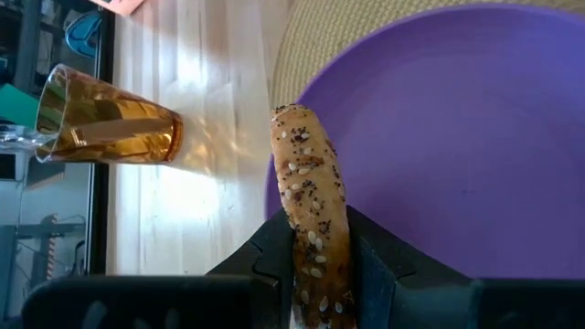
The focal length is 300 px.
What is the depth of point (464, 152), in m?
0.151
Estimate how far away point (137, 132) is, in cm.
29.3
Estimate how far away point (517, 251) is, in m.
0.131
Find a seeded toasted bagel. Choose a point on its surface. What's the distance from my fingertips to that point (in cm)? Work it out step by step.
Where the fingertips would meet: at (321, 218), depth ≈ 11.0 cm
Seeded toasted bagel: at (312, 187), depth ≈ 9.0 cm
Ahead = object depth − fingertip depth = 9.0 − 11.0 = -2.0 cm
Right of the fingertips ≈ -0.5 cm
Down from the fingertips ≈ -1.3 cm
Distance = √(ahead² + right² + down²) = √((-2.0)² + (-0.5)² + (-1.3)²) = 2.4 cm
